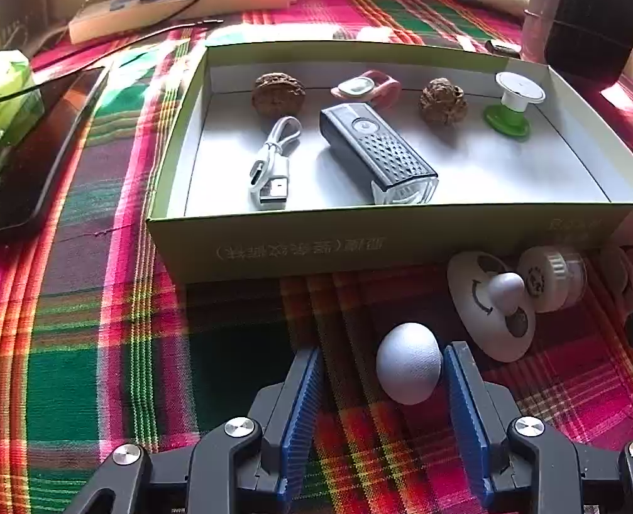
1. From the camera, how far is the white cylinder at x=549, y=270 (millimetres)? Use a full sentence.
Relative to the camera, the white cylinder at x=549, y=270 sits at a depth of 124 mm.
2. Point to a knob.
x=489, y=323
3. How far from the camera would you say the shallow green box at x=396, y=239 is (millimetres)? Use a full sentence.
The image puts the shallow green box at x=396, y=239 at a depth of 135 mm.
4. Estimate depth: the point at x=408, y=492. I need it in millimetres. Use a full sentence.
The camera is separated from the point at x=408, y=492 by 102 mm.
5. Find the depth of the point at x=378, y=428. I need it in millimetres. Use a full sentence.
Relative to the camera, the point at x=378, y=428 sits at a depth of 115 mm.
